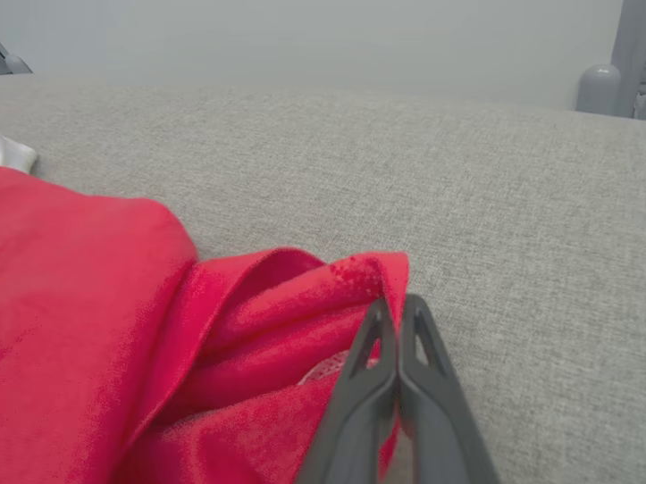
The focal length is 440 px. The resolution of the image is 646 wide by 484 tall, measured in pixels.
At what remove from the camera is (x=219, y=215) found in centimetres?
19.8

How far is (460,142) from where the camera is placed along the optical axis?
20.1 cm

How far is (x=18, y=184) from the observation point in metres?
0.203

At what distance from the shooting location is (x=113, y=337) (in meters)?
0.112

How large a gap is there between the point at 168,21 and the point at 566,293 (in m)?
0.657

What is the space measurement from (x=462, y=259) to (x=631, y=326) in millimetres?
56

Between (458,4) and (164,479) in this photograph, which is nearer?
(164,479)

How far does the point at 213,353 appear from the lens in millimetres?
121

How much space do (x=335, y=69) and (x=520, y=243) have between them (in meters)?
0.472

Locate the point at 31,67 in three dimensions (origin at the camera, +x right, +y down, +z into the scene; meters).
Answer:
(-0.512, -0.309, 0.878)

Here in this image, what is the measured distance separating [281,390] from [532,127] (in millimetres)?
172

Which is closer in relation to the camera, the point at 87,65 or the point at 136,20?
the point at 136,20

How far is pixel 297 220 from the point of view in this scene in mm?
184

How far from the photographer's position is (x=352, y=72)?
0.555 metres

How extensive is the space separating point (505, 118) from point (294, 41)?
16.35 inches

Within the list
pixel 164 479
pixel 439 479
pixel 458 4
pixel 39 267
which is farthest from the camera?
pixel 458 4

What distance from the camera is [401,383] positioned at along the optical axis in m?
0.076

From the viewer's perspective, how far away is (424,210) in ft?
0.559

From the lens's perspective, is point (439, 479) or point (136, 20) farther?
point (136, 20)

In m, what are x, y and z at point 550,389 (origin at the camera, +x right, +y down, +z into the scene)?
(0.061, 0.040, 0.109)

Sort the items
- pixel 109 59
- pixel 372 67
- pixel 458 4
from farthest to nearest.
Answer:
1. pixel 109 59
2. pixel 372 67
3. pixel 458 4

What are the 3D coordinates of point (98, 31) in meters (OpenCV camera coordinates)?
(-0.325, -0.308, 0.718)

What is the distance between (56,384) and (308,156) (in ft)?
0.474
